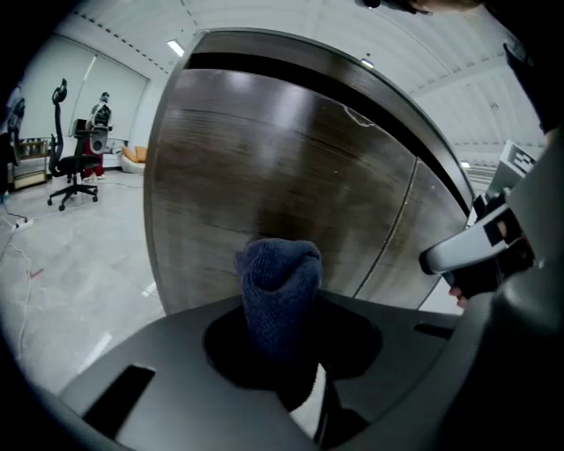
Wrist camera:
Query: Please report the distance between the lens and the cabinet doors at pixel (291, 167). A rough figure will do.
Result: Approx. 14 cm
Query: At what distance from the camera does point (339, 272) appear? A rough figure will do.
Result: Approx. 20 cm
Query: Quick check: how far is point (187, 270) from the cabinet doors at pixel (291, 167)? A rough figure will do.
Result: Approx. 21 cm
